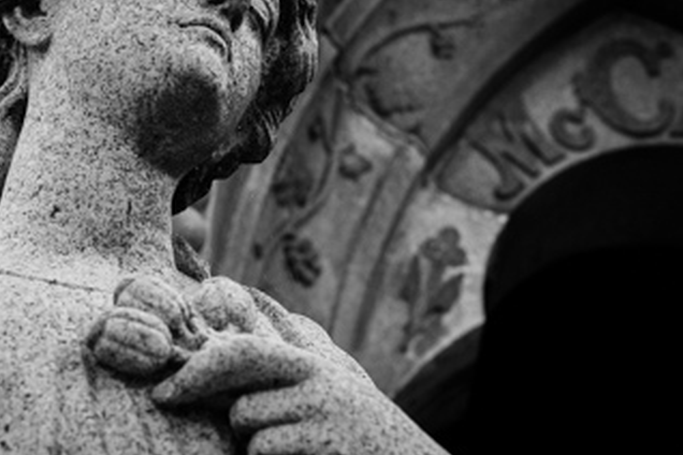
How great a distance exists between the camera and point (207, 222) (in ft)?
15.4

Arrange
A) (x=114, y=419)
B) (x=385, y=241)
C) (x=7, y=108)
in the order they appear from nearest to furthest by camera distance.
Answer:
(x=114, y=419)
(x=7, y=108)
(x=385, y=241)

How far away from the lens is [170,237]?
10.7 feet

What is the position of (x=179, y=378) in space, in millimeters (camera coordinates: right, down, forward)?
(-198, 185, 2788)

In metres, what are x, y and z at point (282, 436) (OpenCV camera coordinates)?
(-0.07, 0.25, 2.74)

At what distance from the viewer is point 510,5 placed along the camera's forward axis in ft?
20.1

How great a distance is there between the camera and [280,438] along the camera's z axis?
274 centimetres

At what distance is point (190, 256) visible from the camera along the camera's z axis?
336 cm

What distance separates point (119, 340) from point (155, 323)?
6 centimetres

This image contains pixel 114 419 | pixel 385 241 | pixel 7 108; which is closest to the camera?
pixel 114 419

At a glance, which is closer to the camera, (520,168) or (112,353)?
(112,353)

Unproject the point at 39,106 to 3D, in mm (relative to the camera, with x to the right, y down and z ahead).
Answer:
(-433, -174, 3261)

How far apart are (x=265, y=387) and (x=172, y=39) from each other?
0.60 metres

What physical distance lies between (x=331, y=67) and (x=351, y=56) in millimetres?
148

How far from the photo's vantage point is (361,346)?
5.36 meters

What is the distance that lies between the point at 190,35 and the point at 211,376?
23.4 inches

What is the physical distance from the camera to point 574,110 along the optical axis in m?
6.09

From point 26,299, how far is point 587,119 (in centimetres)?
336

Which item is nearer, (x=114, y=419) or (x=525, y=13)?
(x=114, y=419)

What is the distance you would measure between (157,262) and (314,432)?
53cm

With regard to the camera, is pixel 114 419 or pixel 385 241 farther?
pixel 385 241

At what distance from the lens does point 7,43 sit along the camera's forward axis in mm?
3431

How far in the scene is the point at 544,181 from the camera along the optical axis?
5.91 meters
